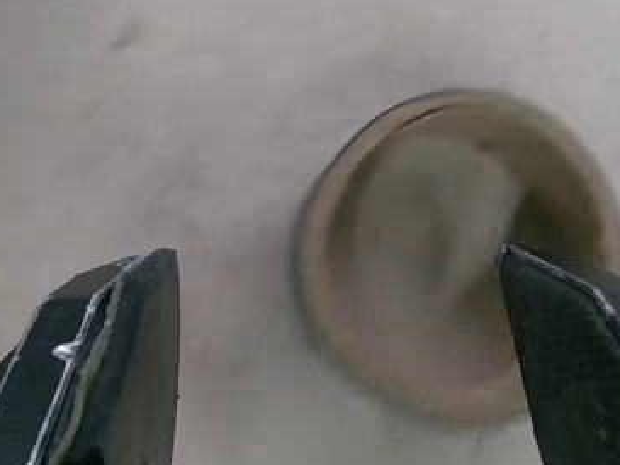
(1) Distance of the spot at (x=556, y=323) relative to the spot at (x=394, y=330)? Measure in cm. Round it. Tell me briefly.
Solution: The Euclidean distance from the spot at (x=394, y=330) to the spot at (x=556, y=323) measures 4 cm.
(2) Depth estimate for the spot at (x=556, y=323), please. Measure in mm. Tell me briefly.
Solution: The estimated depth of the spot at (x=556, y=323) from the camera is 86 mm.
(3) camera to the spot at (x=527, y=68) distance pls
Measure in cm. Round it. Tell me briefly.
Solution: The distance between the lens and the spot at (x=527, y=68) is 13 cm.
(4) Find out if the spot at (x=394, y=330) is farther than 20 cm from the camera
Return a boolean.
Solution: false
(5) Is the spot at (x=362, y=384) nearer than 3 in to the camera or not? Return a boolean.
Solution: false
